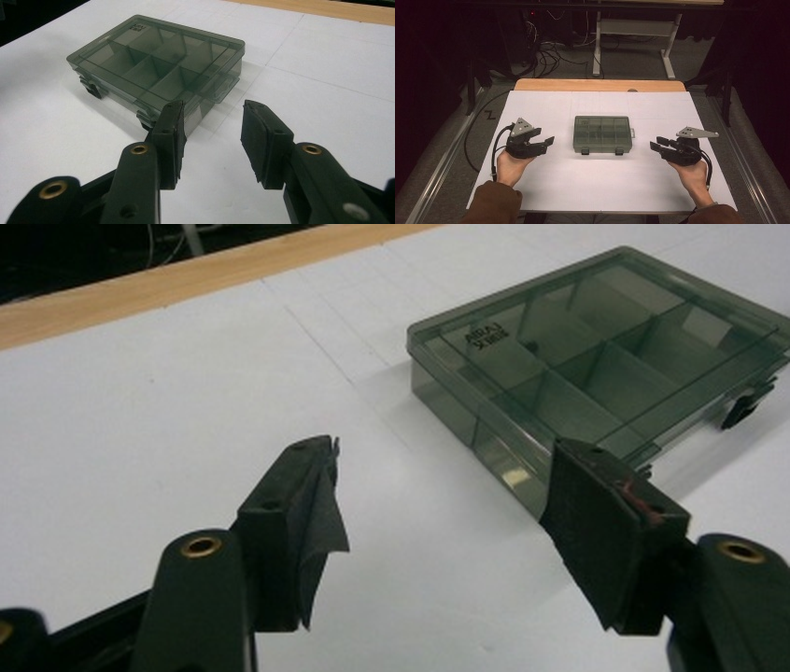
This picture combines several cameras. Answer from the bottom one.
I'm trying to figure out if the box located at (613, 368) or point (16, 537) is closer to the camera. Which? Closer: point (16, 537)
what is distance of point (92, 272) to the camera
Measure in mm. 1489 millimeters, roughly.
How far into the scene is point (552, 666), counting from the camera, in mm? Roughly 177 millimeters from the viewpoint.
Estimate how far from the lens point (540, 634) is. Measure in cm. About 18.5 centimeters.
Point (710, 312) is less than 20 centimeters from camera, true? Nope.
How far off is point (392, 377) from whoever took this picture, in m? Estimated at 0.289 meters.
